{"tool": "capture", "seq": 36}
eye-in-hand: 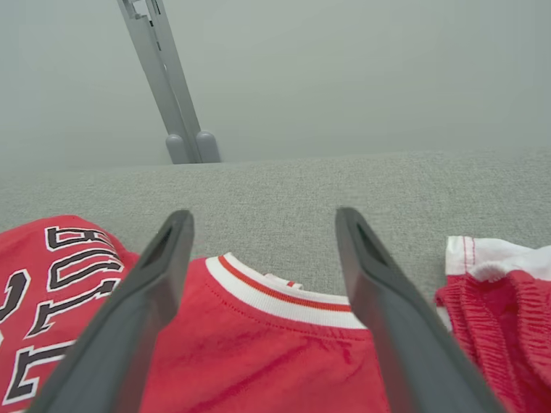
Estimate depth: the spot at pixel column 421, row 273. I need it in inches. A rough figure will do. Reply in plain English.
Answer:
The estimated depth of the spot at pixel column 421, row 273 from the camera is 10 in.
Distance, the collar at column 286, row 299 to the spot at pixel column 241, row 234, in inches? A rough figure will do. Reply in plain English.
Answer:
The spot at pixel column 241, row 234 lies at a distance from the collar at column 286, row 299 of about 4 in.
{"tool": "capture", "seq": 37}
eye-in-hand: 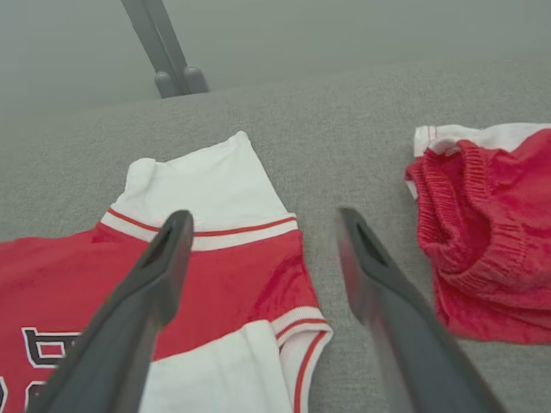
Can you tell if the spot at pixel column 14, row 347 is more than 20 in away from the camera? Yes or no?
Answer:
No.
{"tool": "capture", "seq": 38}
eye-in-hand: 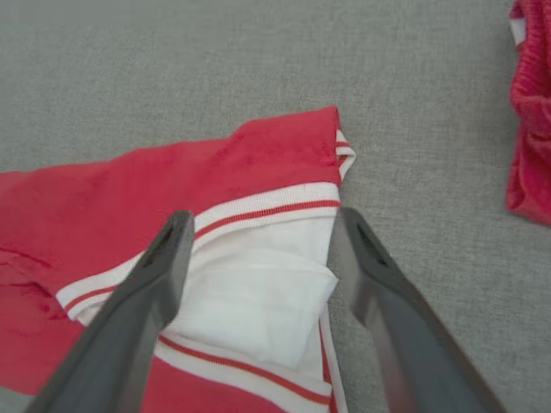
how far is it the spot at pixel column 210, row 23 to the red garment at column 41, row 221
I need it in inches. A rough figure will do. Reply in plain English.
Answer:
From the spot at pixel column 210, row 23 to the red garment at column 41, row 221 it is 7 in.
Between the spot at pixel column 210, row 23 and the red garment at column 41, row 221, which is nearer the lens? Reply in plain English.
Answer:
Of the red garment at column 41, row 221 and the spot at pixel column 210, row 23, the shallower in depth is the red garment at column 41, row 221.
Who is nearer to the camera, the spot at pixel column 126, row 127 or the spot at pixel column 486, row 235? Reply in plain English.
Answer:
Measured from the camera, the closer of the spot at pixel column 126, row 127 and the spot at pixel column 486, row 235 is the spot at pixel column 486, row 235.
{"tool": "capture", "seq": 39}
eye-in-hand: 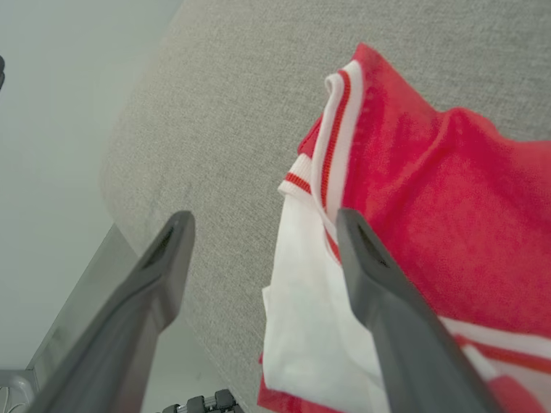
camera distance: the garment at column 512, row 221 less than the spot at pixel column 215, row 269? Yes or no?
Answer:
Yes.
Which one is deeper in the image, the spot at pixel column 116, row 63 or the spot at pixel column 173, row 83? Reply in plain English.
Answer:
Given the spot at pixel column 173, row 83 and the spot at pixel column 116, row 63, the farther one from the lens is the spot at pixel column 116, row 63.
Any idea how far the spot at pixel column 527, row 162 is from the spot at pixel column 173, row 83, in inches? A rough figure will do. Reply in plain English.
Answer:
The straight-line distance between the spot at pixel column 527, row 162 and the spot at pixel column 173, row 83 is 13 in.
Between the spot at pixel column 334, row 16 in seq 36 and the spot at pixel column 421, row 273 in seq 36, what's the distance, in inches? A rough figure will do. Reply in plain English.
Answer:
Measured in 3D, the distance from the spot at pixel column 334, row 16 in seq 36 to the spot at pixel column 421, row 273 in seq 36 is 19 in.
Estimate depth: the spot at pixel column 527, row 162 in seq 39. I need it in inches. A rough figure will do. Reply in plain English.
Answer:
The spot at pixel column 527, row 162 in seq 39 has a depth from the camera of 5 in.
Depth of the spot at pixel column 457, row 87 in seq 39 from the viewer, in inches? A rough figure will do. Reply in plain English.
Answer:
Looking through the camera, the spot at pixel column 457, row 87 in seq 39 is about 7 in away.
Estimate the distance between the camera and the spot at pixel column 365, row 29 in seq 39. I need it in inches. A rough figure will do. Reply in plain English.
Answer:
From the look of it, the spot at pixel column 365, row 29 in seq 39 is 8 in from the camera.
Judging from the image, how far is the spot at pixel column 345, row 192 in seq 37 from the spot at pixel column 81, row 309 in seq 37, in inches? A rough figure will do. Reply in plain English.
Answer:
From the spot at pixel column 345, row 192 in seq 37 to the spot at pixel column 81, row 309 in seq 37 it is 9 in.
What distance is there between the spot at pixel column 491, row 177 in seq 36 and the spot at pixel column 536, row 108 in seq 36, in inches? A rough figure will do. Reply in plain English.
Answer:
Measured in 3D, the distance from the spot at pixel column 491, row 177 in seq 36 to the spot at pixel column 536, row 108 in seq 36 is 17 in.
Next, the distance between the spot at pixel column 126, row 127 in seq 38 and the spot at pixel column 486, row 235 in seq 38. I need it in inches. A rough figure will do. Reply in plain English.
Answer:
distance from the spot at pixel column 126, row 127 in seq 38 to the spot at pixel column 486, row 235 in seq 38 is roughly 9 in
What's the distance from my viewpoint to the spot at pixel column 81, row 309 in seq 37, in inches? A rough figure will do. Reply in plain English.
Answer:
The photo places the spot at pixel column 81, row 309 in seq 37 at a depth of 10 in.
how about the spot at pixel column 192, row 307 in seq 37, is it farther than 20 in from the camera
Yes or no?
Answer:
No.
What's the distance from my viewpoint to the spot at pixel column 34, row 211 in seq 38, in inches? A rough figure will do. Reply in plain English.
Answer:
The camera sees the spot at pixel column 34, row 211 in seq 38 at a depth of 9 in.
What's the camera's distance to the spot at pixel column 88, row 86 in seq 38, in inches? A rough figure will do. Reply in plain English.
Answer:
The camera sees the spot at pixel column 88, row 86 in seq 38 at a depth of 11 in.
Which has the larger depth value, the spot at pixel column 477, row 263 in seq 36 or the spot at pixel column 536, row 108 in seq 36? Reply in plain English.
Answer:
Of the pair the spot at pixel column 477, row 263 in seq 36 and the spot at pixel column 536, row 108 in seq 36, the one farther out is the spot at pixel column 536, row 108 in seq 36.
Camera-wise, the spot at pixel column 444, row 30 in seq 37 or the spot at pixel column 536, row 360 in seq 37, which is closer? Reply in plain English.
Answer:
Between the spot at pixel column 444, row 30 in seq 37 and the spot at pixel column 536, row 360 in seq 37, the one more in the foreground is the spot at pixel column 536, row 360 in seq 37.
